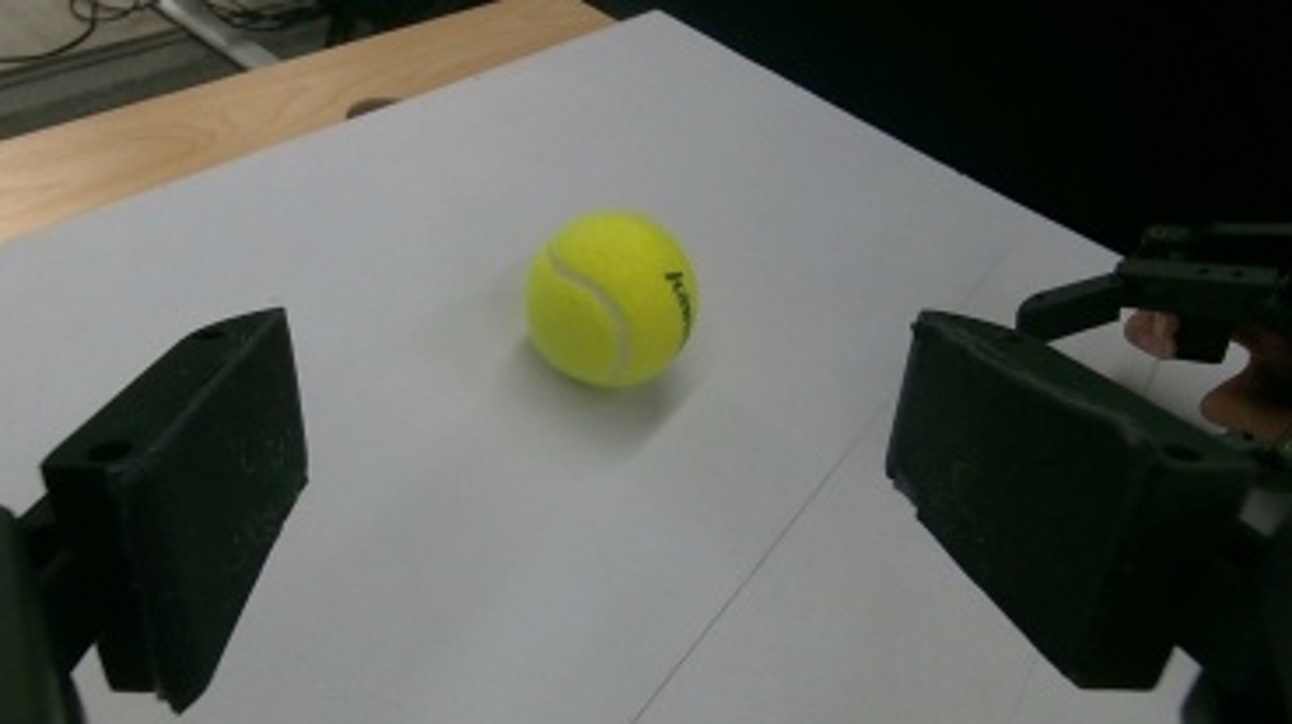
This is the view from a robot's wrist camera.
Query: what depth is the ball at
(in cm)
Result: approximately 26.5cm
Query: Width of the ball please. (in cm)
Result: approximately 6.1cm
